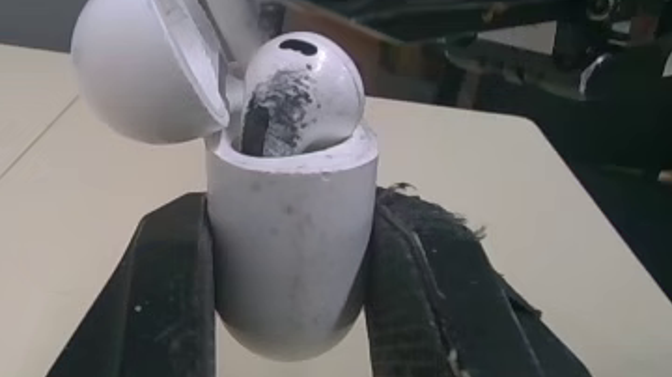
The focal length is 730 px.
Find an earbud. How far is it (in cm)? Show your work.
Position in the image: (305, 90)
Edge pixels: (301, 32), (301, 152)
Span in the image = 152 - 32 = 120 px
Real span ~ 1.4 cm
Distance = focal length * real span / span in the image = 730 * 1.4 / 120 = 8.5 cm
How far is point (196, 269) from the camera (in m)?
0.074
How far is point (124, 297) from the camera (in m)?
0.071
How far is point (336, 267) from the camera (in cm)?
8.1
